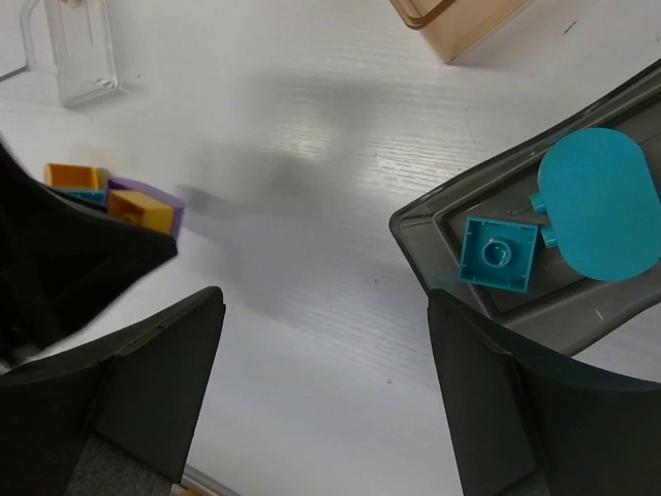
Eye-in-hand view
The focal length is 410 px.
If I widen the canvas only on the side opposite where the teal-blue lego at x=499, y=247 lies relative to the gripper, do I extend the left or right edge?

left

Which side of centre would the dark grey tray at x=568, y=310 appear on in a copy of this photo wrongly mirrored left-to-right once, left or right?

left

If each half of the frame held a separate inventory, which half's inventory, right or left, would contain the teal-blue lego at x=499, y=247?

right

